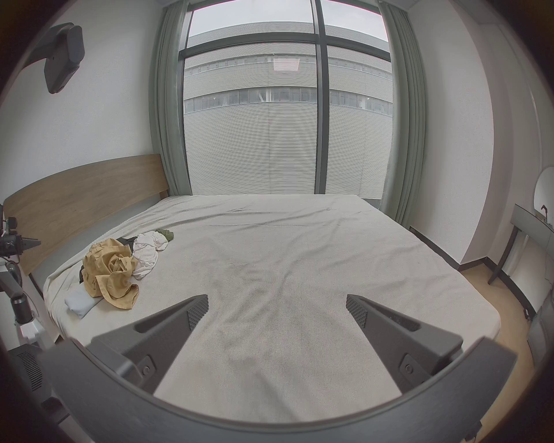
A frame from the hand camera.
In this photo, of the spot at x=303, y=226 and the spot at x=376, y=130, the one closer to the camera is the spot at x=303, y=226.
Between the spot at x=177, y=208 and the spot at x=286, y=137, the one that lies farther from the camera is the spot at x=286, y=137.
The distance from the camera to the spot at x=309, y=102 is 118.9 centimeters.
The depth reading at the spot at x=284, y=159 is 142.1 centimeters.
